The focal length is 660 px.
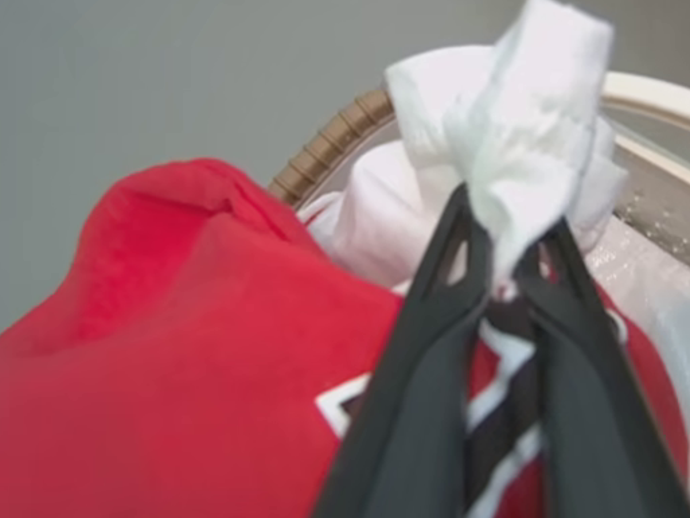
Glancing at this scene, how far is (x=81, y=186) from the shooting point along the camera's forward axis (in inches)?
15.80

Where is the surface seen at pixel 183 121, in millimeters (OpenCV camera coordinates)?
(-90, -80, 392)

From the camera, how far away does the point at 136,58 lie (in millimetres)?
405

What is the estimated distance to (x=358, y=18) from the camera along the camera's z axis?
14.85 inches

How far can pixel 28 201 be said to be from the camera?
407 mm

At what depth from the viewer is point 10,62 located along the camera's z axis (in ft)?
1.391

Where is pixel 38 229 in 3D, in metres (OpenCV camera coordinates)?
(-0.167, -0.019, 0.403)

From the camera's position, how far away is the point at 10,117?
1.372ft

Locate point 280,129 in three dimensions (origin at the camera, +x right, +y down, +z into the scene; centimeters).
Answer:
(-3.5, -7.3, 37.7)

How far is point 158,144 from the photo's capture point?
1.293ft

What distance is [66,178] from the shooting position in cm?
40.4

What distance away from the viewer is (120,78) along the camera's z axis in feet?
1.332
